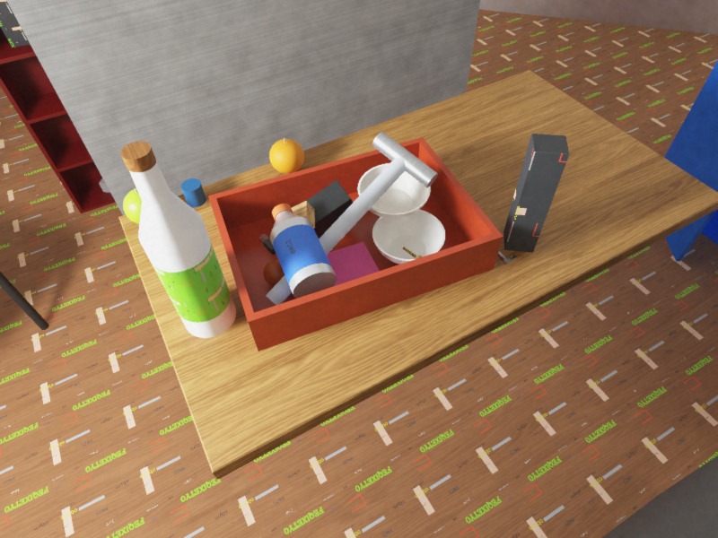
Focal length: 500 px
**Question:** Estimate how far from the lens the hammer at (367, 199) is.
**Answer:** 75.1 cm

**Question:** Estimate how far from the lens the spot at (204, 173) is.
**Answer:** 116.6 cm

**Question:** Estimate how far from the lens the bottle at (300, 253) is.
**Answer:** 68.3 cm

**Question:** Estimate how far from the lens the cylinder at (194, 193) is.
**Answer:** 87.1 cm

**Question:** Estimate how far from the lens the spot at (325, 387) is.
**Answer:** 66.7 cm

